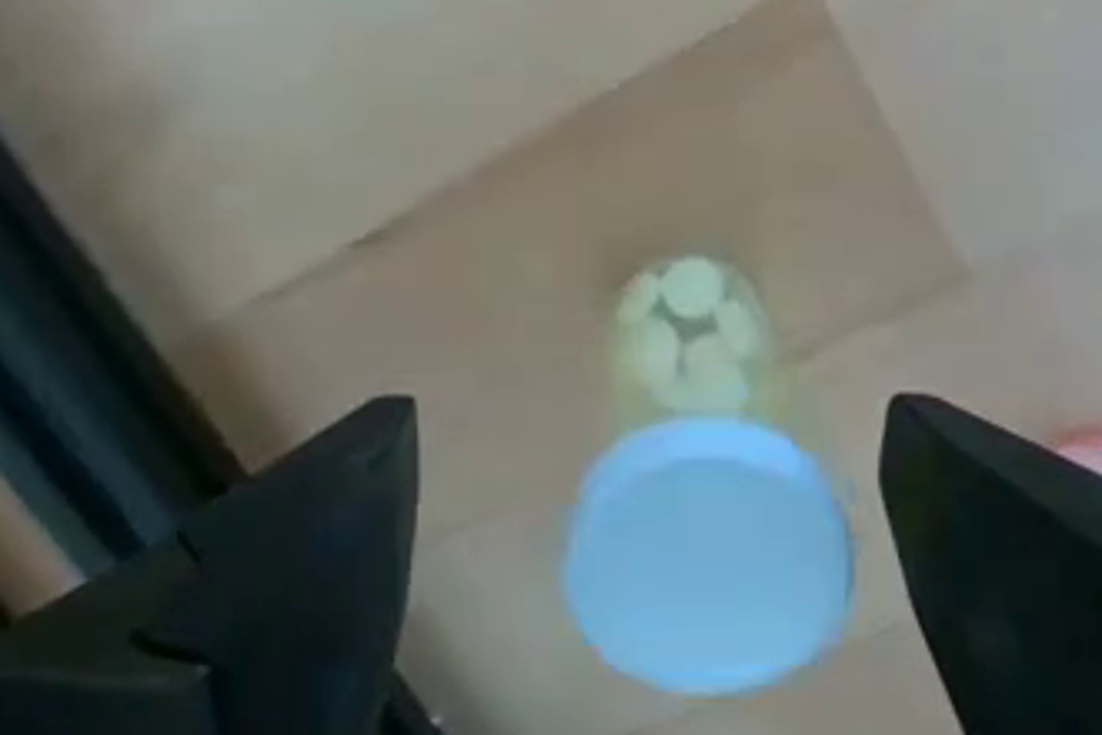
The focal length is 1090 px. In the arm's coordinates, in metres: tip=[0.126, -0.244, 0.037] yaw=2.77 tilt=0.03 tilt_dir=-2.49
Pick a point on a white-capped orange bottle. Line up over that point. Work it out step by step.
White-capped orange bottle: at (699, 526)
Where the gripper would land: (631, 448)
Offset right in the image ~ 0.004 m
Offset up in the image ~ 0.001 m
Image right, in the arm's axes = (cos(yaw), sin(yaw)) = (cos(2.77), sin(2.77)) = (-0.932, 0.363)
Image up, in the arm's axes = (-sin(yaw), cos(yaw)) = (-0.363, -0.932)
Move = offset right * image right + offset up * image up = 0.004 * (-0.932, 0.363) + 0.001 * (-0.363, -0.932) = (-0.004, 0.001) m
Target = tip + move = (0.126, -0.244) + (-0.004, 0.001) = (0.122, -0.243) m
Length of the move = sqrt((-0.004)**2 + 0.001**2) = 0.004 m
Lined up before moving (within 0.02 m)? 0.004 < 0.02, so yes
